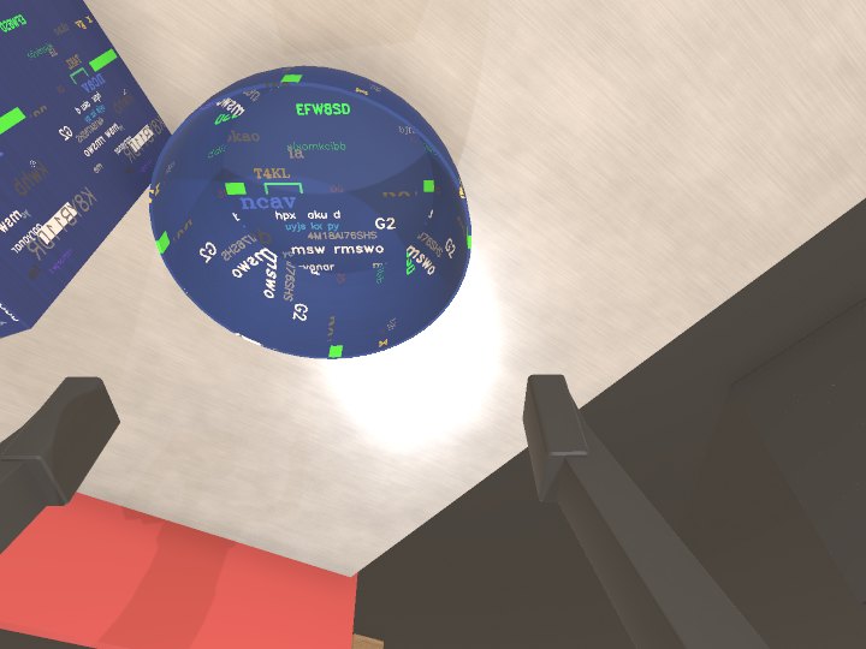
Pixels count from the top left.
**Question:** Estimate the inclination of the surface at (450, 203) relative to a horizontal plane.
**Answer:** 69 degrees.

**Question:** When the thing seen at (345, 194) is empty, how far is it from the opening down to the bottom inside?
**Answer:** 85 millimeters.

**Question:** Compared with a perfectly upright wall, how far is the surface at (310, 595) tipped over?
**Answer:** 0 degrees.

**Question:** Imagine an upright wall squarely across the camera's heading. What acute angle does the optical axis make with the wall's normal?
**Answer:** 50 degrees.

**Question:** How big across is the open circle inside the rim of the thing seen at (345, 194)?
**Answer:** 207 millimeters.

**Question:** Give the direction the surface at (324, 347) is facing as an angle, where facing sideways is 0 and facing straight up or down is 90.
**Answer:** 1 degree.

